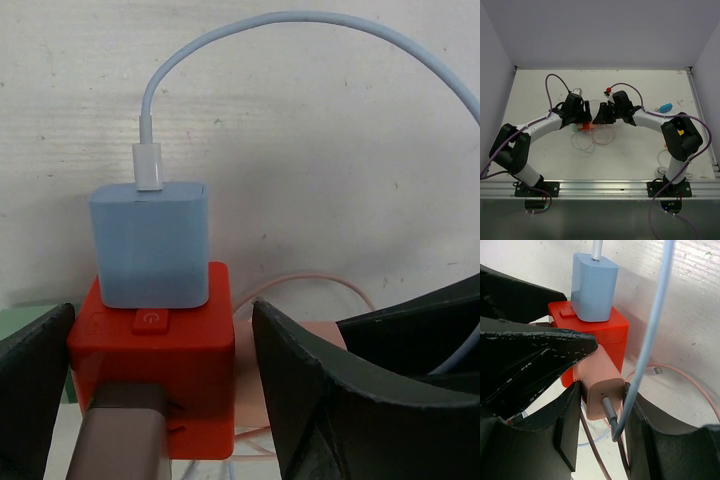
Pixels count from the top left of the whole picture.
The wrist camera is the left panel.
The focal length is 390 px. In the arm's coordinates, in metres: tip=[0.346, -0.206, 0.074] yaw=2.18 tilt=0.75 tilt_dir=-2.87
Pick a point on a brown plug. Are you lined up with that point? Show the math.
Brown plug: at (122, 445)
Spot straight below the gripper: (165, 307)
Gap right in the image ≈ -0.023 m
Gap up in the image ≈ -0.031 m
Image right, in the arm's axes = (cos(yaw), sin(yaw)) = (cos(2.18), sin(2.18)) = (-0.572, 0.820)
Image up, in the arm's axes = (-sin(yaw), cos(yaw)) = (-0.820, -0.572)
Move = gap right × image right + gap up × image up = -0.023 × (-0.572, 0.820) + (-0.031) × (-0.820, -0.572) = (0.039, -0.001) m
Goal = tip + move = (0.346, -0.206) + (0.039, -0.001) = (0.385, -0.207) m
Length of the move = √(0.039² + (-0.001)²) = 0.039 m
Lined up (within 0.02 m)? 0.039 ≥ 0.02, so no
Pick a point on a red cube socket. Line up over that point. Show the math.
Red cube socket: at (202, 362)
Spot straight below the gripper: (165, 307)
Gap right in the image ≈ 0.006 m
Gap up in the image ≈ -0.013 m
Image right, in the arm's axes = (cos(yaw), sin(yaw)) = (cos(2.18), sin(2.18)) = (-0.572, 0.820)
Image up, in the arm's axes = (-sin(yaw), cos(yaw)) = (-0.820, -0.572)
Move = gap right × image right + gap up × image up = 0.006 × (-0.572, 0.820) + (-0.013) × (-0.820, -0.572) = (0.007, 0.012) m
Goal = tip + move = (0.346, -0.206) + (0.007, 0.012) = (0.353, -0.194) m
Length of the move = √(0.007² + 0.012²) = 0.014 m
Lined up before moving (within 0.02 m)? 0.014 < 0.02, so yes
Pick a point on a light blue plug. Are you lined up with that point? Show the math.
Light blue plug: at (149, 245)
Spot straight below the gripper: (165, 307)
Gap right in the image ≈ -0.008 m
Gap up in the image ≈ 0.025 m
Image right, in the arm's axes = (cos(yaw), sin(yaw)) = (cos(2.18), sin(2.18)) = (-0.572, 0.820)
Image up, in the arm's axes = (-sin(yaw), cos(yaw)) = (-0.820, -0.572)
Move = gap right × image right + gap up × image up = -0.008 × (-0.572, 0.820) + 0.025 × (-0.820, -0.572) = (-0.016, -0.021) m
Goal = tip + move = (0.346, -0.206) + (-0.016, -0.021) = (0.330, -0.227) m
Length of the move = √((-0.016)² + (-0.021)²) = 0.026 m
Lined up (within 0.02 m)? 0.026 ≥ 0.02, so no
